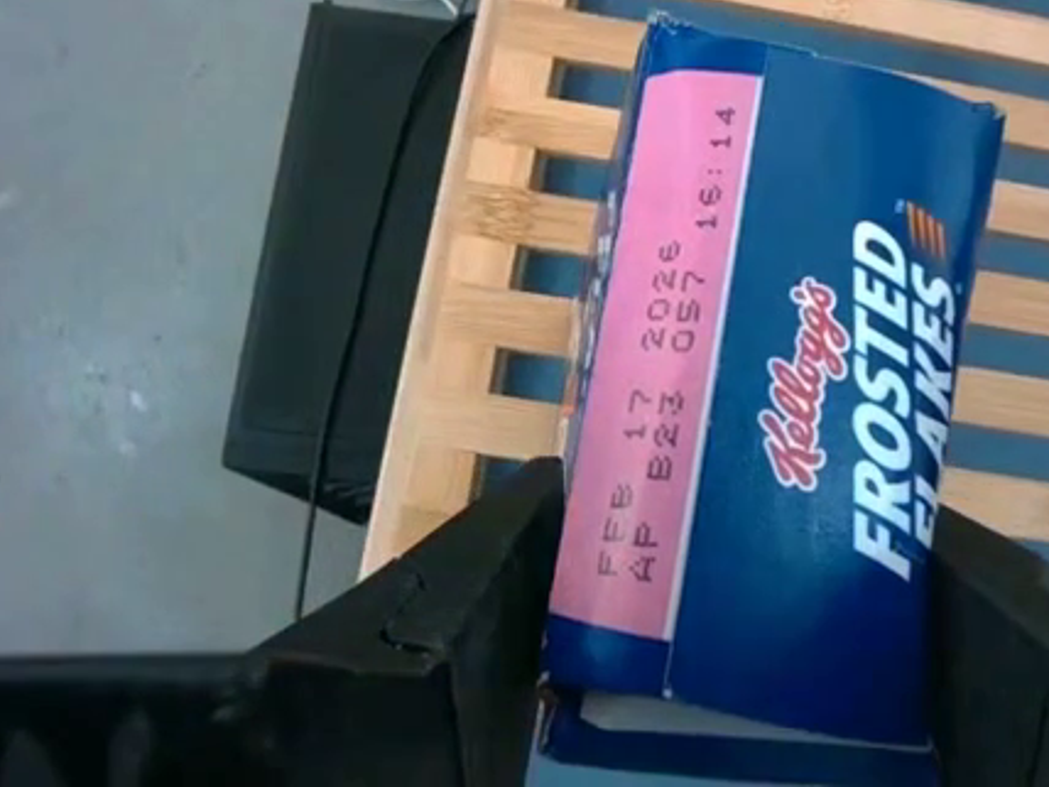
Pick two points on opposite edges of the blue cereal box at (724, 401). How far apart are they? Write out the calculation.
Real span: about 3.9 cm
Opposite edges: (577, 386), (947, 424)
Apparent span = sqrt((947 - 577)^2 + (424 - 386)^2) = 372 px
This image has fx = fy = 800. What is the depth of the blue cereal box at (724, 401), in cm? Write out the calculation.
Depth = focal length * real span / apparent span = 800 * 3.9 / 372 = 8.4 cm
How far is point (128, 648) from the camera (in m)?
1.12
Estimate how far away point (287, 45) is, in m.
1.32
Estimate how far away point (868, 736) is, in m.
0.07
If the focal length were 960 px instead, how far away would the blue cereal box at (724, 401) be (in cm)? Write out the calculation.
Depth = focal length * real span / apparent span = 960 * 3.9 / 372 = 10.1 cm
